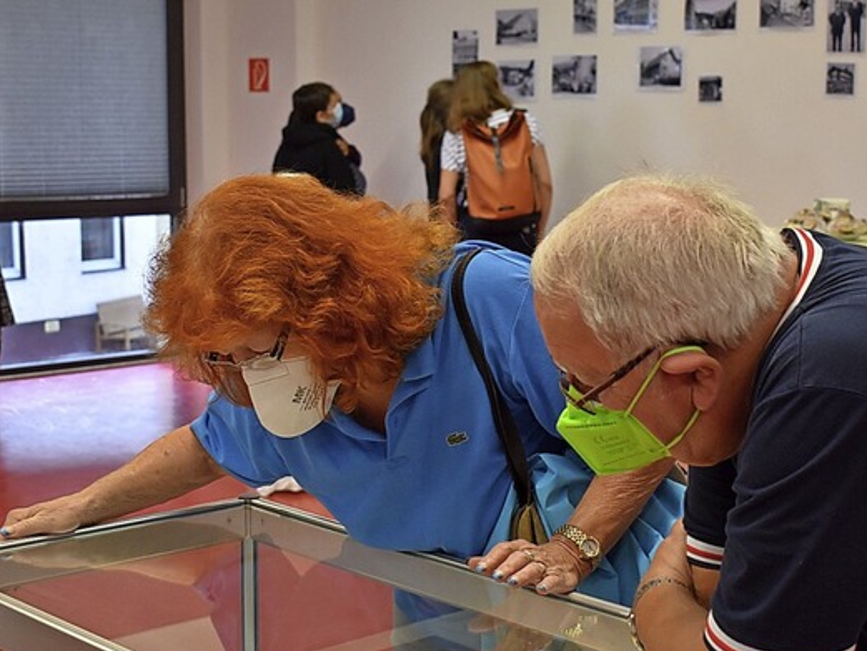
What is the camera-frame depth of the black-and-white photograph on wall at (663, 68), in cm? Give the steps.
Edges: (639, 67), (682, 67)
Real size parallel to the image plane ≈ 23.6 cm
Apparent size = 682 − 639 = 43 px
Focal length ≈ 1510 px
Distance = focal length × real size / apparent size = 1510 × 23.6 / 43 = 828.7 cm
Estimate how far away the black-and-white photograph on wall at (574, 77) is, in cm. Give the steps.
Edges: (551, 74), (597, 74)
Real size parallel to the image plane ≈ 26.2 cm
Apparent size = 597 − 551 = 46 px
Distance = focal length × real size / apparent size = 1510 × 26.2 / 46 = 860.0 cm
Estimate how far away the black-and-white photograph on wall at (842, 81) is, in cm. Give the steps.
Edges: (840, 63), (840, 95)
Real size parallel to the image plane ≈ 16.1 cm
Apparent size = 95 − 63 = 32 px
Distance = focal length × real size / apparent size = 1510 × 16.1 / 32 = 759.7 cm
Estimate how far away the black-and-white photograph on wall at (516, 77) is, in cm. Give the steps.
Edges: (518, 60), (518, 101)
Real size parallel to the image plane ≈ 24.7 cm
Apparent size = 101 − 60 = 41 px
Distance = focal length × real size / apparent size = 1510 × 24.7 / 41 = 909.7 cm
